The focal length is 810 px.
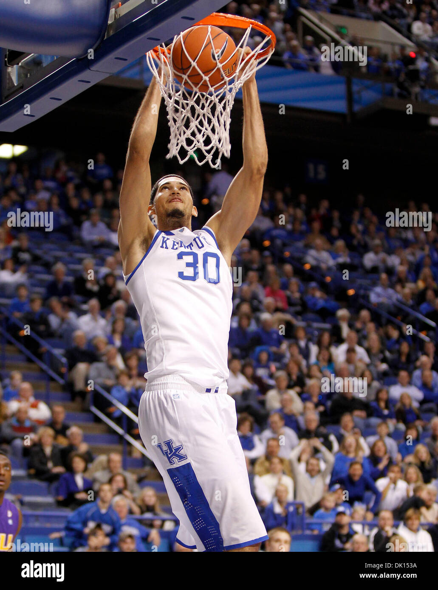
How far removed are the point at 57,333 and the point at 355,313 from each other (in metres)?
4.52

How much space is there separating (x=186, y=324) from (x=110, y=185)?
7.95 metres

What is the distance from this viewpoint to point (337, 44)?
1334 cm

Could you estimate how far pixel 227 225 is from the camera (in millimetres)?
3836

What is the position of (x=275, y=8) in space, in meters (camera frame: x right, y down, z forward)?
(0.93, -4.67, 13.17)

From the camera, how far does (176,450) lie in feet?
10.8

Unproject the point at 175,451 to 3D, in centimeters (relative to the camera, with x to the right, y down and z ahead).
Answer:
(-18, 64, 328)

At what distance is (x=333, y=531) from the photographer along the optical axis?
24.5 feet

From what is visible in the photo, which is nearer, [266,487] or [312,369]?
[266,487]

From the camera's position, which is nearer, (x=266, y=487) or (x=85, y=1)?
(x=85, y=1)

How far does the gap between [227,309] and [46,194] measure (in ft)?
24.0

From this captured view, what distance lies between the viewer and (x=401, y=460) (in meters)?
8.82

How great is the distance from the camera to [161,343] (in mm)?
3447

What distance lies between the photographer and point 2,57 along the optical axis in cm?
439

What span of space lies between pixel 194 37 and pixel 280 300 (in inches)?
264

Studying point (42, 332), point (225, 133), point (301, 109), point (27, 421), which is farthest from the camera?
point (301, 109)

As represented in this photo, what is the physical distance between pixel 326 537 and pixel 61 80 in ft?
16.9

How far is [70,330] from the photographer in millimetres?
8773

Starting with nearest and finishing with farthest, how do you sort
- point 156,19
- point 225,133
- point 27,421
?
point 156,19, point 225,133, point 27,421

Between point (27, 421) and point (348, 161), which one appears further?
point (348, 161)

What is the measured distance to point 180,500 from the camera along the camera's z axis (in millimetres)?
3320

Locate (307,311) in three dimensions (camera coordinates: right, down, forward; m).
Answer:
(1.18, 0.22, 10.79)

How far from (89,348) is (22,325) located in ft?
2.85
